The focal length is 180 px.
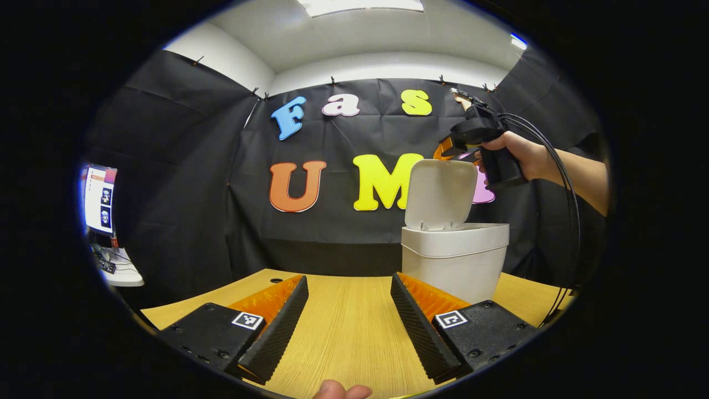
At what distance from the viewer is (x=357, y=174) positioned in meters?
0.820

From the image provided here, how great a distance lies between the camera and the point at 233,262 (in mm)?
708

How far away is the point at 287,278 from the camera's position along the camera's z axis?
0.659m

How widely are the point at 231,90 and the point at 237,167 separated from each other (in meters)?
0.567

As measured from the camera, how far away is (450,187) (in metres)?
0.385

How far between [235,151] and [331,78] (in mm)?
790

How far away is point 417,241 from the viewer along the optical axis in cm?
28.7

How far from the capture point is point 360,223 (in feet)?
2.521

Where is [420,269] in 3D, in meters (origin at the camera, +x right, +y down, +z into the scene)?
(0.115, 0.127, 0.265)

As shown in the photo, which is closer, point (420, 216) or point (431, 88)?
point (420, 216)

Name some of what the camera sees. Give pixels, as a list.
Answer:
- table (348, 338)

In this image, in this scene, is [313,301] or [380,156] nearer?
[313,301]

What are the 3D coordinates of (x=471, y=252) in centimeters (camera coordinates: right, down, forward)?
(19.5, 9.2, 23.2)

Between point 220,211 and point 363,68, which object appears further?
point 363,68

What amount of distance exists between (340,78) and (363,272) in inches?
51.24

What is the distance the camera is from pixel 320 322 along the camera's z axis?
0.361 metres

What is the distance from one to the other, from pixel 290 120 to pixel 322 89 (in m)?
0.318

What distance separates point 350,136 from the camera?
85.0 cm
